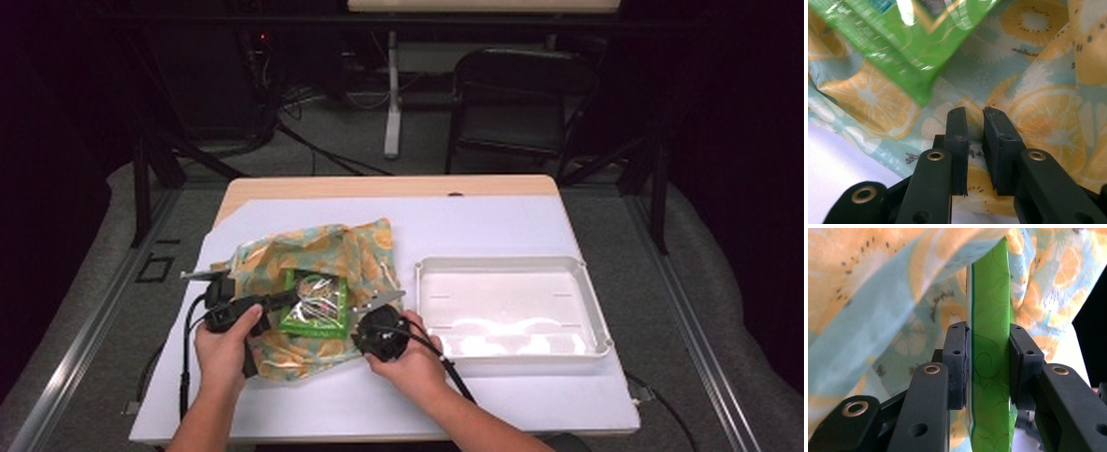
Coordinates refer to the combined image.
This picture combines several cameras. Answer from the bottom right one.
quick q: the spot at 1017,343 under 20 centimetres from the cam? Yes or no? Yes.
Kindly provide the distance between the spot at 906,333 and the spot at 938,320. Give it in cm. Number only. 4.0
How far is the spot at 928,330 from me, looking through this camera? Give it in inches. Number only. 7.1
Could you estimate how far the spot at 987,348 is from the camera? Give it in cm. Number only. 9.1
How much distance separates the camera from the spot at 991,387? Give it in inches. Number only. 3.6
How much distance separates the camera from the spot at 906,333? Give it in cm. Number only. 16.2
